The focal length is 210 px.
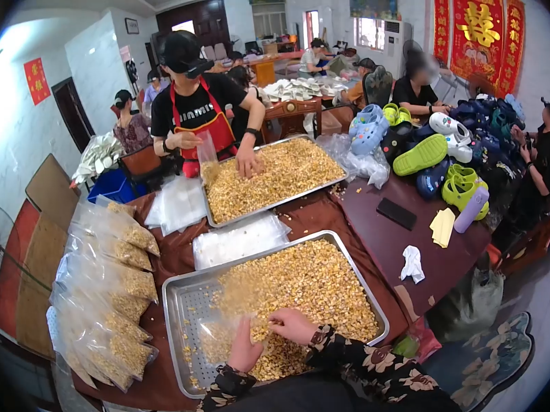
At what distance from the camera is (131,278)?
0.55 m

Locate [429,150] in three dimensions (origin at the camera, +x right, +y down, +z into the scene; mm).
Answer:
(661, -231, 711)

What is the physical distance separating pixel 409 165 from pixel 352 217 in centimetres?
39.4

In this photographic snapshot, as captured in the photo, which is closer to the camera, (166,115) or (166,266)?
(166,266)

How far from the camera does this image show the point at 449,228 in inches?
24.99

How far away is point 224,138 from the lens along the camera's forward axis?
91.5cm

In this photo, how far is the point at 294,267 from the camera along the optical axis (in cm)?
59.8

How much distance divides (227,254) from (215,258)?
4.3 centimetres

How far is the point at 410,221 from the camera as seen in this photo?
69.8 centimetres

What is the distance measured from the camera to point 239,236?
0.74 meters

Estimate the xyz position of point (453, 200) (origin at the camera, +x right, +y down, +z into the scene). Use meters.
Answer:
(0.782, -0.015, 0.683)

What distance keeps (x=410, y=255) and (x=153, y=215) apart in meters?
1.04

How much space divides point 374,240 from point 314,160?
0.41 meters

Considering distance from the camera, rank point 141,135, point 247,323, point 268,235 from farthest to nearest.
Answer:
1. point 141,135
2. point 268,235
3. point 247,323

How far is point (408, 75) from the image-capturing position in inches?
52.21

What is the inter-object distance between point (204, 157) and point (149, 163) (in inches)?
57.08

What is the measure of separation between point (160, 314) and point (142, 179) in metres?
2.07

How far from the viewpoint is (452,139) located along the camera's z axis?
2.437ft

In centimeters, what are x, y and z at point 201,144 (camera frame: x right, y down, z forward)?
(-26.7, -21.7, 70.8)

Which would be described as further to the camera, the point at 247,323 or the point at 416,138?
the point at 416,138

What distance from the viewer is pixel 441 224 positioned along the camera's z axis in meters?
0.65

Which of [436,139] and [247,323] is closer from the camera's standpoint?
[247,323]

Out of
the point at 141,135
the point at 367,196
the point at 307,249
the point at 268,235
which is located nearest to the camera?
the point at 307,249
